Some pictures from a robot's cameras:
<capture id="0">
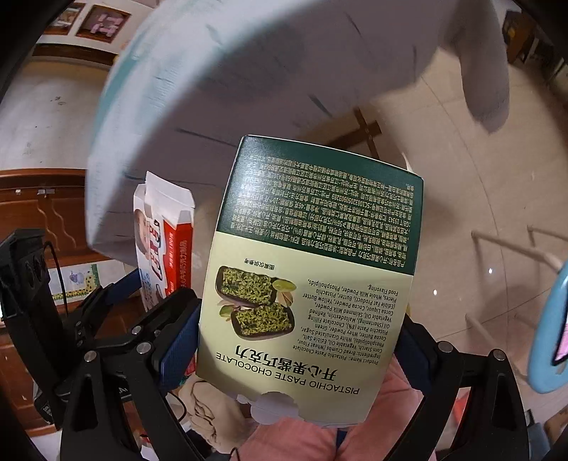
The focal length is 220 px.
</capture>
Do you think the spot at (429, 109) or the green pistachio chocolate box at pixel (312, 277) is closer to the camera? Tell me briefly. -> Closer: the green pistachio chocolate box at pixel (312, 277)
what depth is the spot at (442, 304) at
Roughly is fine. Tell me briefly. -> The depth is 56 cm.
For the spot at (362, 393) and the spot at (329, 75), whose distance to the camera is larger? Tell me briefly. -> That's the spot at (329, 75).
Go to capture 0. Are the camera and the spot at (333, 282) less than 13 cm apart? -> Yes
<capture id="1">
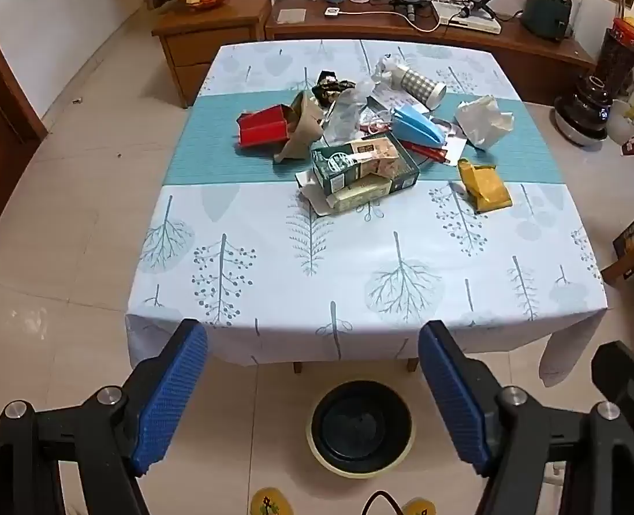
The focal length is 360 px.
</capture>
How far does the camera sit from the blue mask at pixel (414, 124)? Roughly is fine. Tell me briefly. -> The blue mask at pixel (414, 124) sits about 49 cm away.
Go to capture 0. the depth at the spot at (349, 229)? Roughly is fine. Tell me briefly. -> Roughly 9 cm.
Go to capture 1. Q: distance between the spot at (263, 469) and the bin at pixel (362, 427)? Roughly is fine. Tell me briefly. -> Looks like 32 cm.
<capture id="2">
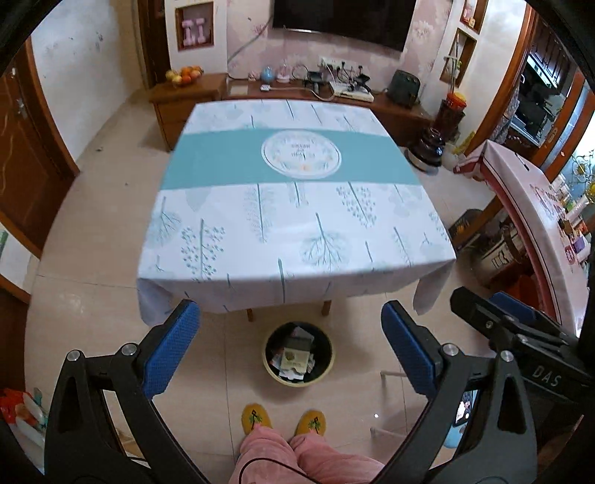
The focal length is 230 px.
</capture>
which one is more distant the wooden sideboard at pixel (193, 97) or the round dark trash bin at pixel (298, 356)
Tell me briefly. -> The wooden sideboard, it's more distant.
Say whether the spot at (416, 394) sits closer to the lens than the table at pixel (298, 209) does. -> No
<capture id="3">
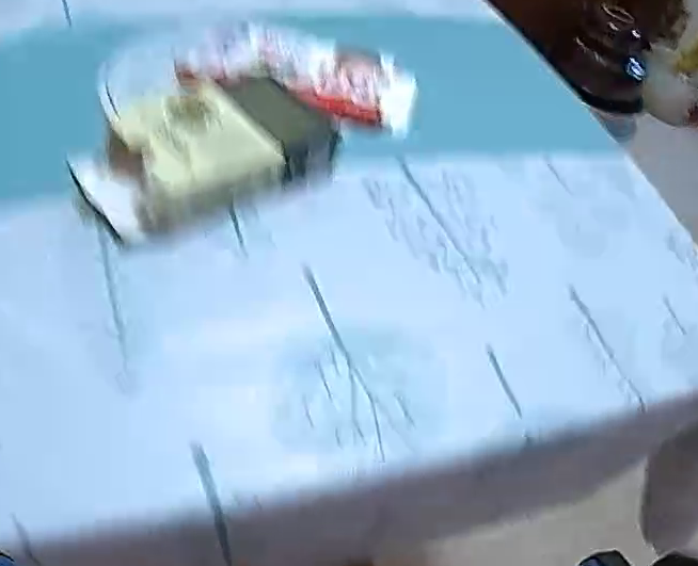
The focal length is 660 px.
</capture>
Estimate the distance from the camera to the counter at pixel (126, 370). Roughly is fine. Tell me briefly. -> 32 cm.
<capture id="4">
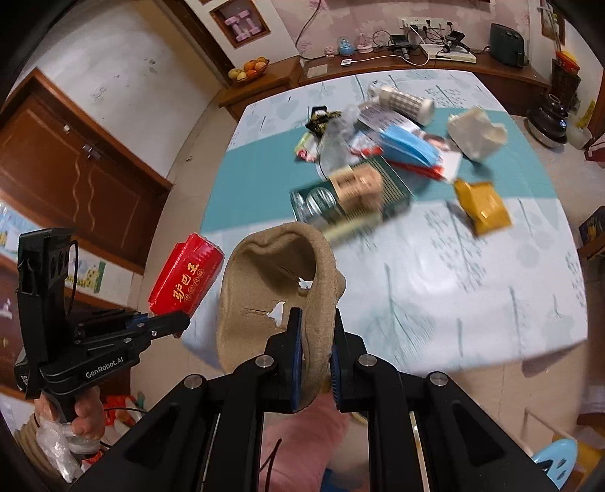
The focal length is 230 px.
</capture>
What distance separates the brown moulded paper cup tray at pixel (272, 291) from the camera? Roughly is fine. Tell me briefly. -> Its depth is about 16 cm.
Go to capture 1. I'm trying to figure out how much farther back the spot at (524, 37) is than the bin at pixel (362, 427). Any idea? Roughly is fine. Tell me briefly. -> Depth difference is 42 cm.
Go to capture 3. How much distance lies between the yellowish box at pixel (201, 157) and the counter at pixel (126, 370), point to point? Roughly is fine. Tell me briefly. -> That's roughly 14 cm.
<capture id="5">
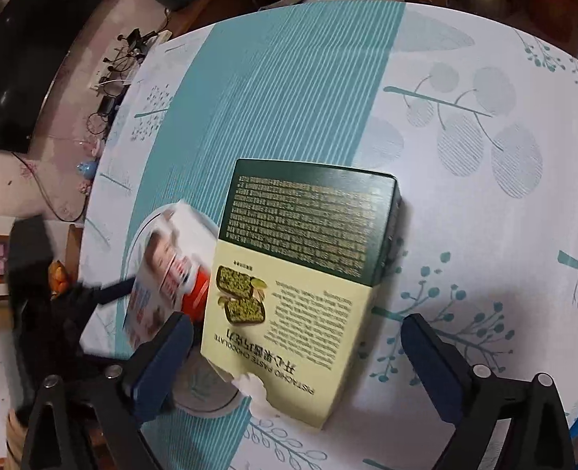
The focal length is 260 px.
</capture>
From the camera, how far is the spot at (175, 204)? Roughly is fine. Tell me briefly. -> I'd say 20 cm.
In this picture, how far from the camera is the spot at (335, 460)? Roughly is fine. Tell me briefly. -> The depth is 11 cm.
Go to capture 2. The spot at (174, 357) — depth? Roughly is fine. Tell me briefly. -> About 8 cm from the camera.
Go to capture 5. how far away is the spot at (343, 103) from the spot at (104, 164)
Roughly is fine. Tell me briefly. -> Roughly 41 cm.
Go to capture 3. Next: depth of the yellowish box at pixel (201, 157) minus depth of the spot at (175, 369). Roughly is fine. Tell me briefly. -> Something like 6 cm.
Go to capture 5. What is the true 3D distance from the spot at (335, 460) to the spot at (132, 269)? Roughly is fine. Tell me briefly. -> The distance is about 26 cm.
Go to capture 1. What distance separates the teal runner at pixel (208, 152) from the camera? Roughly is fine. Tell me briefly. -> Its depth is about 54 cm.
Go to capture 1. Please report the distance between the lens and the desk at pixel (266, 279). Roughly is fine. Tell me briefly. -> It's 44 cm away.
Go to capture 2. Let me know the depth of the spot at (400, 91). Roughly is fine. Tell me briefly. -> Depth: 155 cm.
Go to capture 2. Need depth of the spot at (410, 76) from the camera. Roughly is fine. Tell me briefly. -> The depth is 144 cm.
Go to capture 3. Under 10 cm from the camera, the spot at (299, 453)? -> No
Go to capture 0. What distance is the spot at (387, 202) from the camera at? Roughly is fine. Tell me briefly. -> I'd say 9 cm.
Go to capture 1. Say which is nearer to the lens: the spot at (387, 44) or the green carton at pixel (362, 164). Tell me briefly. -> The green carton at pixel (362, 164) is nearer.
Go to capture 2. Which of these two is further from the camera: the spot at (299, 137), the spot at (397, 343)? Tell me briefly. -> The spot at (299, 137).
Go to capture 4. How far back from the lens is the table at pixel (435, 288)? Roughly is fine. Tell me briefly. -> 25 cm, roughly.
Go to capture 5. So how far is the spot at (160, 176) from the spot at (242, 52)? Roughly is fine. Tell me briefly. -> Somewhere around 14 cm.
